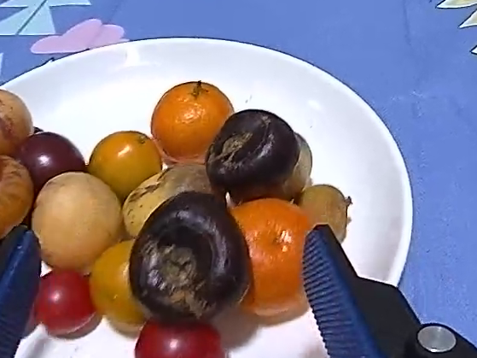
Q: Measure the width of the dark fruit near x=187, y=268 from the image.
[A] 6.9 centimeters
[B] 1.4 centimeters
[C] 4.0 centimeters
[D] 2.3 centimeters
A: C
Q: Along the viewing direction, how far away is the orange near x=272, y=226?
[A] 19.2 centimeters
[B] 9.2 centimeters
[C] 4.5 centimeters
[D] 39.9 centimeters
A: A
